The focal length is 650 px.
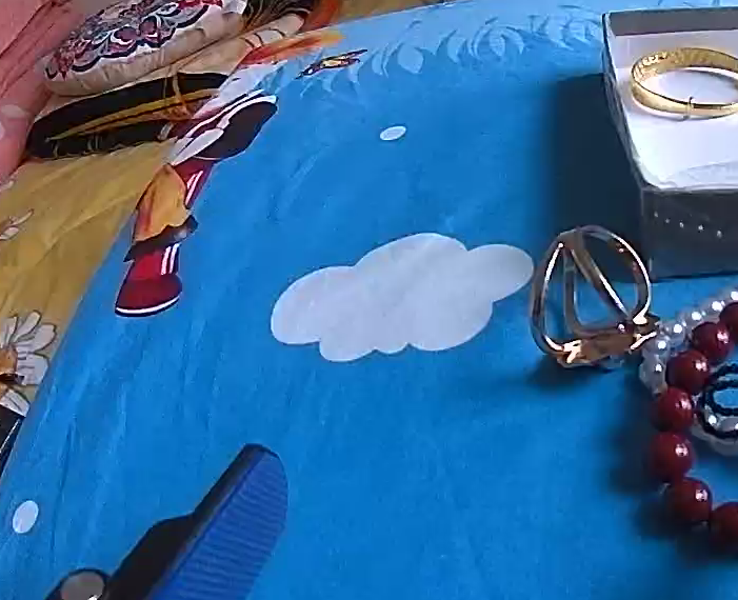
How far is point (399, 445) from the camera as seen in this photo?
6.63 inches

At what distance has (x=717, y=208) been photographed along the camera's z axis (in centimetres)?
16.0

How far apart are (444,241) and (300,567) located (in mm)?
124

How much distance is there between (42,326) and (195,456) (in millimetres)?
471

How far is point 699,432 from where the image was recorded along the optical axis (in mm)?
136

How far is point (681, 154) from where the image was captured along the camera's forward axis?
225 millimetres

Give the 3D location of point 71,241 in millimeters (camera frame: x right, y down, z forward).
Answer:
(-354, -61, 701)

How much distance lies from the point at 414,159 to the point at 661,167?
0.107 metres

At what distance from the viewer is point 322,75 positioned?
1.303ft

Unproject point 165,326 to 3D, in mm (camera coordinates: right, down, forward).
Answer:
(-78, 10, 239)

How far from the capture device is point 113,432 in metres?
0.206

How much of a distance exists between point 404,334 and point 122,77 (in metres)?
0.855

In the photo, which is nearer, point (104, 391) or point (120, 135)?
point (104, 391)

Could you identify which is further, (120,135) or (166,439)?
(120,135)

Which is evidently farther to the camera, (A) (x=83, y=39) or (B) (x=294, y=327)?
(A) (x=83, y=39)

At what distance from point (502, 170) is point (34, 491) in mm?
216

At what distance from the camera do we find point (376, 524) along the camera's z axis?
15.3 centimetres

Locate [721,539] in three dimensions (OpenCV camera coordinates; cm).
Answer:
(7.0, 5.1, 11.3)

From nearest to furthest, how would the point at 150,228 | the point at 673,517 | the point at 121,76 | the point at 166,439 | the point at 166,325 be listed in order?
1. the point at 673,517
2. the point at 166,439
3. the point at 166,325
4. the point at 150,228
5. the point at 121,76

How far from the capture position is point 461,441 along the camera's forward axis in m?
0.163

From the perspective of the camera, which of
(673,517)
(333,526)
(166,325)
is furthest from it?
(166,325)

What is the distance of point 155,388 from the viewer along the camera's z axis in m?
0.215

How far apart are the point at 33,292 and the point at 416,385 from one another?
59.4 centimetres
